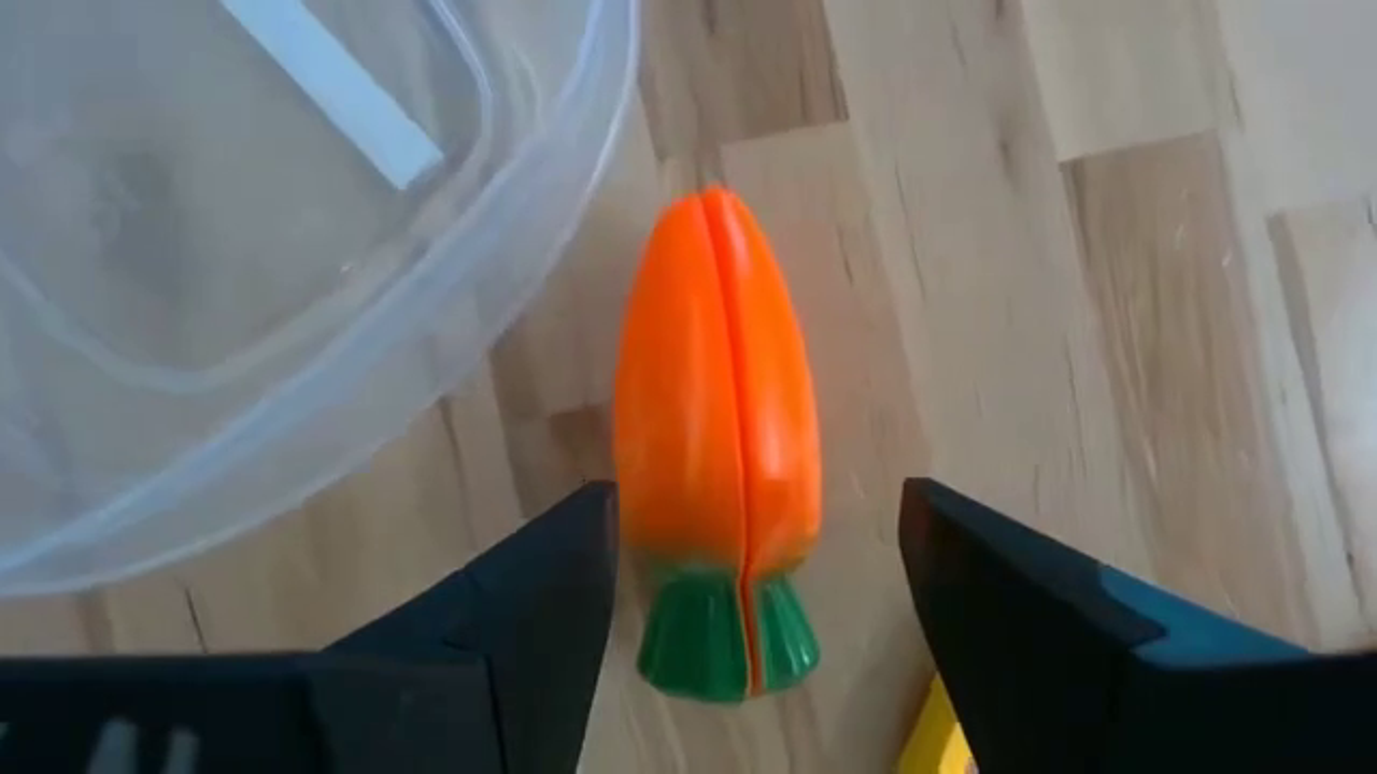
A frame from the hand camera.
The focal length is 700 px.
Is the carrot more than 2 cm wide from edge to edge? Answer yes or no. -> yes
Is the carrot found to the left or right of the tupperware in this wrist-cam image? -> right
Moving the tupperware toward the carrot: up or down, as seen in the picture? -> down
